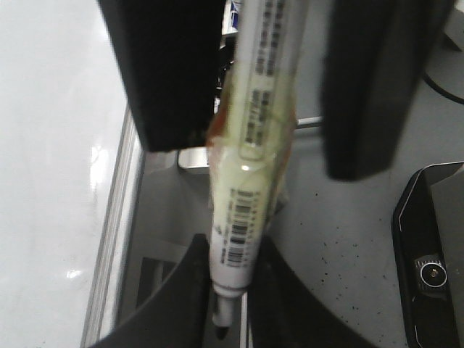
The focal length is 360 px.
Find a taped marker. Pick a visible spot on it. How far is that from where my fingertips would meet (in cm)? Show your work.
Where the fingertips would meet: pixel (231, 261), depth ≈ 11.6 cm
Taped marker: pixel (250, 181), depth ≈ 7.9 cm
Ahead = object depth - fingertip depth = 7.9 - 11.6 = -3.7 cm
Right of the fingertips ≈ 0.4 cm
Down from the fingertips ≈ -2.8 cm
Distance = sqrt(ahead^2 + right^2 + down^2) = sqrt((-3.7)^2 + 0.4^2 + (-2.8)^2) = 4.7 cm
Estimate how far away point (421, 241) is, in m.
0.756
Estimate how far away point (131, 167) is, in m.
0.289
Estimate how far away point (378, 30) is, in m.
0.057
